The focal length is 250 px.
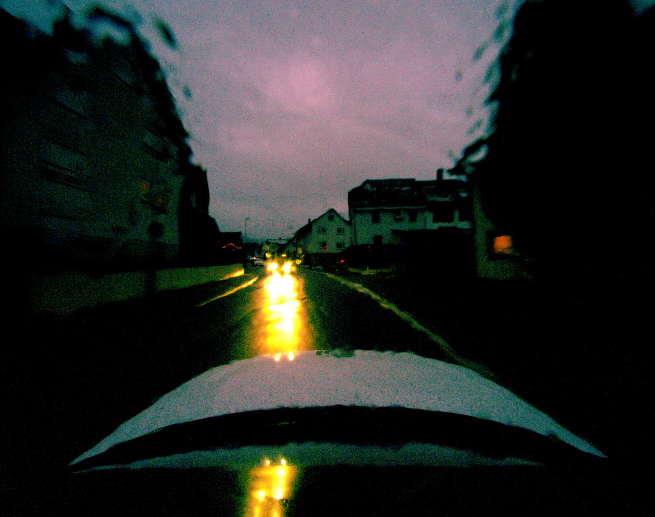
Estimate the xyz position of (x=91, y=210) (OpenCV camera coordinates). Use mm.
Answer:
(-10203, -1954, 10374)

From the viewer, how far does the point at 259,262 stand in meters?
46.1

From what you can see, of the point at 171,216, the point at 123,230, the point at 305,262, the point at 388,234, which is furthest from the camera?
the point at 305,262

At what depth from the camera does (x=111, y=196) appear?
11.2 metres

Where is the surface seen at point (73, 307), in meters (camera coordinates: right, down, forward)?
(-6.98, 1.35, 6.62)

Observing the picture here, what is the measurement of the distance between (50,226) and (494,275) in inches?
696

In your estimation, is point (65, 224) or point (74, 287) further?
point (65, 224)

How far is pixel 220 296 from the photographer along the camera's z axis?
34.0ft

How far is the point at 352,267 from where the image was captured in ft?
79.2

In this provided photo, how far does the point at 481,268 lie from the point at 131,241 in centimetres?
1705

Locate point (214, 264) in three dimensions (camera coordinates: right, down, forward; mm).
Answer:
(-7646, 484, 16003)

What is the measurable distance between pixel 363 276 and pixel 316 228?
31.9 meters

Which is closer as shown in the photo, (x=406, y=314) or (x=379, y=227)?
(x=406, y=314)

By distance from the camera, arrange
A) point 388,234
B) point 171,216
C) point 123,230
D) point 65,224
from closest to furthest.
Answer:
point 65,224
point 123,230
point 171,216
point 388,234

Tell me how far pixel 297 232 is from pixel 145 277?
47509 mm

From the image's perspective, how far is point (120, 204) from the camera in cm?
1162

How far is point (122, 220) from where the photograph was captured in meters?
11.8

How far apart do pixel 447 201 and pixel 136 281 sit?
26723 millimetres

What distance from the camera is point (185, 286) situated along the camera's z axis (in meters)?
12.3

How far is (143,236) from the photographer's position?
12.8m

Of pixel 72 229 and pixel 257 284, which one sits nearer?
pixel 72 229

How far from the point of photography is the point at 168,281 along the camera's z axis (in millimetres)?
10956

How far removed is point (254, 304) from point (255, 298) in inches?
65.4
